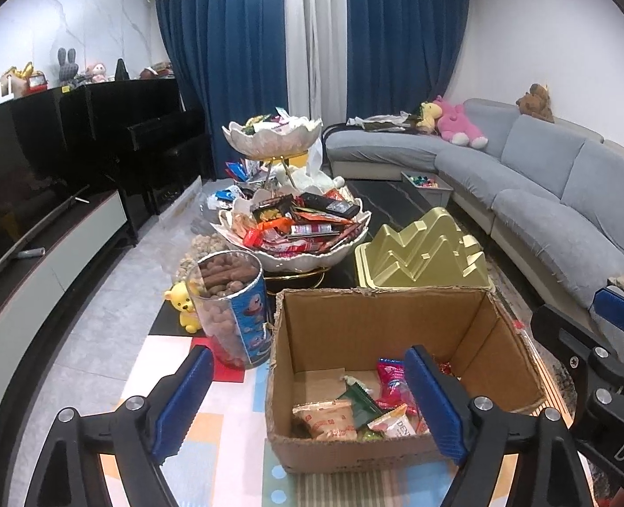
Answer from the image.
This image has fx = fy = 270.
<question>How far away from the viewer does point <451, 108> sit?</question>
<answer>About 2.002 meters.</answer>
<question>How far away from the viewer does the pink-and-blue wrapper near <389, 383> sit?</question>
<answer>About 0.291 meters.</answer>
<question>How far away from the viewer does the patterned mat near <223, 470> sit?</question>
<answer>About 0.226 meters.</answer>
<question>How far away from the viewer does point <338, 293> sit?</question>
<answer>About 0.264 meters.</answer>
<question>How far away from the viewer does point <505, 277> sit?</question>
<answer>About 1.102 meters.</answer>
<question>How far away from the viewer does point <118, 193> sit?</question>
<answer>About 1.262 meters.</answer>
